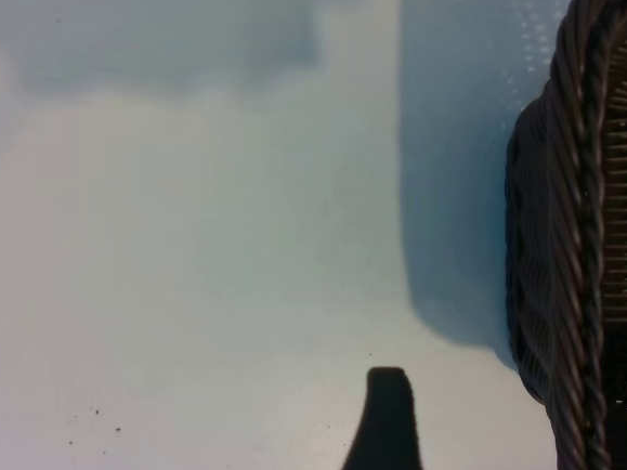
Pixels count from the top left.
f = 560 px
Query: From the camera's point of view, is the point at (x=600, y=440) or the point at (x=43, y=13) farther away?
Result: the point at (x=43, y=13)
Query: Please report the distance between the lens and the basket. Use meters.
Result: approximately 0.200 m
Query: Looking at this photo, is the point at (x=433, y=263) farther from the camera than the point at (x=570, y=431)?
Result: yep
